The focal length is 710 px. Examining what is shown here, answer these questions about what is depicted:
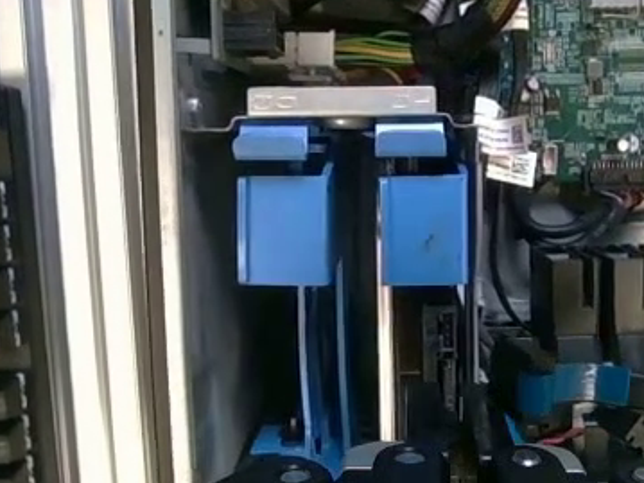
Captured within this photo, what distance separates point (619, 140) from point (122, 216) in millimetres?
227

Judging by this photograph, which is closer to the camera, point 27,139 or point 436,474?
point 436,474

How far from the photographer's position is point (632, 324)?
0.228 meters

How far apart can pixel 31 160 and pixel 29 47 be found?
5.2 centimetres

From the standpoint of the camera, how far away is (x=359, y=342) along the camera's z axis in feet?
0.720

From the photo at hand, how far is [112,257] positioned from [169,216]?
0.200 meters

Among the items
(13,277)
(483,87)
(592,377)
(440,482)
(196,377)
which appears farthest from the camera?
(13,277)

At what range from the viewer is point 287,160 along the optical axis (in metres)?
0.175

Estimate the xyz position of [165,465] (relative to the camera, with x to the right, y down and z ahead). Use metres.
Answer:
(-0.035, 0.050, 0.168)

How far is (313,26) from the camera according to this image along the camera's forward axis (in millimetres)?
234

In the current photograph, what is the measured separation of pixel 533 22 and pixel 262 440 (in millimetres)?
198

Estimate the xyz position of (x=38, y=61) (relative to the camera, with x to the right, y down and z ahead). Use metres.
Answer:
(-0.130, -0.083, 0.335)

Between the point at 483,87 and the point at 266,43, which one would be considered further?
the point at 483,87

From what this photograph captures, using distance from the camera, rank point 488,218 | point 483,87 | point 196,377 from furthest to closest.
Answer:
point 488,218 > point 483,87 > point 196,377

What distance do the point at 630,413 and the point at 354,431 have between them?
86mm

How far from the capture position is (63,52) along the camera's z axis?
13.12 inches

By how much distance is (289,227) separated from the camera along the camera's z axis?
6.70 inches

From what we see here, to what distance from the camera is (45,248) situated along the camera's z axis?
13.76 inches

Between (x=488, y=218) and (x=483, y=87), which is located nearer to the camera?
(x=483, y=87)

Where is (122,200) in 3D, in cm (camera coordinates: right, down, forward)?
(-9.2, -2.0, 34.2)

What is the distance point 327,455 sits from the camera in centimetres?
21.3

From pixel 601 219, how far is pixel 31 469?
27.8 centimetres

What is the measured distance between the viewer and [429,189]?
0.166 m
